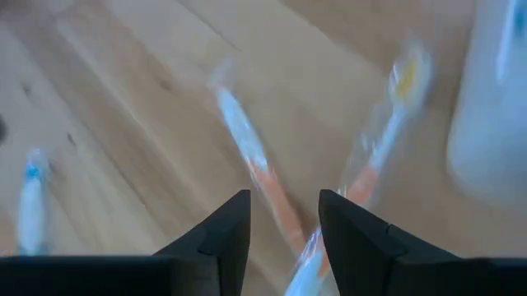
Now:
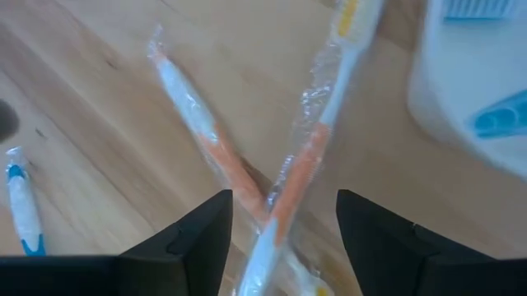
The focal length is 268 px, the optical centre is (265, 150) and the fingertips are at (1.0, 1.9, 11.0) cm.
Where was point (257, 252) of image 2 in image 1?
[298, 277]
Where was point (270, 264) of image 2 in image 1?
[310, 291]
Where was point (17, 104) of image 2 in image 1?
[52, 106]
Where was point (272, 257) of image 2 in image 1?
[313, 285]
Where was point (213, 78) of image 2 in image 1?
[270, 114]
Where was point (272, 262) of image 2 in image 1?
[312, 290]
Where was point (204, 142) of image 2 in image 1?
[254, 168]
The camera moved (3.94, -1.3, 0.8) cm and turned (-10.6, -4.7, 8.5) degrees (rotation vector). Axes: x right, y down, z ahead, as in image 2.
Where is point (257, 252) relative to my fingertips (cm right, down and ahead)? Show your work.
Same point in image 1: (298, 277)
Lens distortion: small
Without the rotation = (298, 277) rotated by (10.6, 4.7, -8.5) degrees = (332, 215)
Disparity in x = 332 - 257 = 75 px
Pixels from centre = 332 - 265 = 67 px
Depth = (focal length · move right - pixels from centre · move ahead) / disparity = (268 · 3.94 - 67 · 0.8) / 75 = (1055.92 - 53.6) / 75 = 1002.32 / 75 = 13.4 cm
Right of the camera = (x - centre x) · depth / focal length = (257 - 265) · 13.4 / 268 = -0.4 cm
Down from the camera = (y - centre y) · depth / focal length = (252 - 150) · 13.4 / 268 = 5.1 cm
Offset = (right, down, depth) - fingertips = (-0.4, 5.1, 13.4) - (1.0, 1.9, 11.0) = (-1.4, 3.2, 2.4) cm
Between the fingers? no
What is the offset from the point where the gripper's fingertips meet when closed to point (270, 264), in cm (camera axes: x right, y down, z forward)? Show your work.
Same point in image 1: (310, 291)
Lens distortion: small
Without the rotation = (310, 291) rotated by (10.6, 4.7, -8.5) degrees = (345, 226)
Disparity in x = 345 - 270 = 75 px
Pixels from centre = 345 - 265 = 80 px
Depth = (focal length · move right - pixels from centre · move ahead) / disparity = (268 · 3.94 - 80 · 0.8) / 75 = (1055.92 - 64) / 75 = 991.92 / 75 = 13.2 cm
Right of the camera = (x - centre x) · depth / focal length = (270 - 265) · 13.2 / 268 = 0.2 cm
Down from the camera = (y - centre y) · depth / focal length = (264 - 150) · 13.2 / 268 = 5.6 cm
Offset = (right, down, depth) - fingertips = (0.2, 5.6, 13.2) - (1.0, 1.9, 11.0) = (-0.8, 3.7, 2.2) cm
Between the fingers? no
